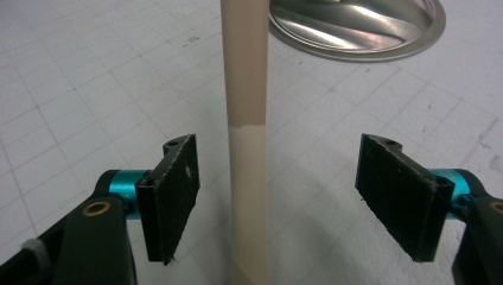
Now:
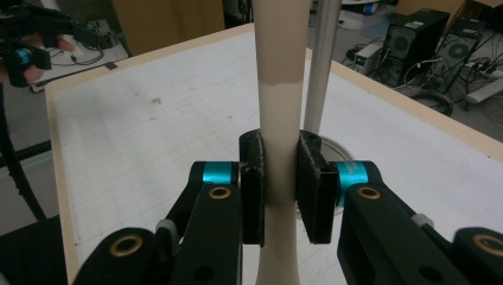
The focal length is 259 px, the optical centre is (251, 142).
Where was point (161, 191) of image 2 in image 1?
[110, 55]
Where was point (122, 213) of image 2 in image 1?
[39, 92]
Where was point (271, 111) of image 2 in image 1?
moved
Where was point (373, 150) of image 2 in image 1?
out of view
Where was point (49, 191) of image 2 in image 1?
out of view
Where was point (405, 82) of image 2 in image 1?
out of view
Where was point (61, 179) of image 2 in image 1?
out of view
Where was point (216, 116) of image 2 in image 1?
out of view
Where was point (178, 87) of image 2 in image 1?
out of view
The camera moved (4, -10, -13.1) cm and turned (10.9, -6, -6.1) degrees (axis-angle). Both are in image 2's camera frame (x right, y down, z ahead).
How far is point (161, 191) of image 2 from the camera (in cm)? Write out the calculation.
Same point in image 1: (110, 55)
Lens distortion: small
With the camera's turn undone = (110, 55) rotated by (-10.9, 6, 6.1) degrees = (155, 98)
Parallax in y = 98 - 191 = -93 px
Pixels from centre = 98 - 142 = -44 px
Depth = (focal length * move down - pixels from centre * move ahead) / parallax = (259 * (-10) - (-44) * (-13.1)) / (-93) = (-2590 - 576.4) / (-93) = -3166.4 / (-93) = 34.0 cm
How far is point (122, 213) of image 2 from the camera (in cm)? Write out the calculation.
Same point in image 1: (39, 92)
Lens distortion: small
With the camera's turn undone = (39, 92) rotated by (-10.9, 6, 6.1) degrees = (88, 125)
Parallax in y = 125 - 213 = -88 px
Pixels from centre = 125 - 142 = -17 px
Depth = (focal length * move down - pixels from centre * move ahead) / parallax = (259 * (-10) - (-17) * (-13.1)) / (-88) = (-2590 - 222.7) / (-88) = -2812.7 / (-88) = 32.0 cm
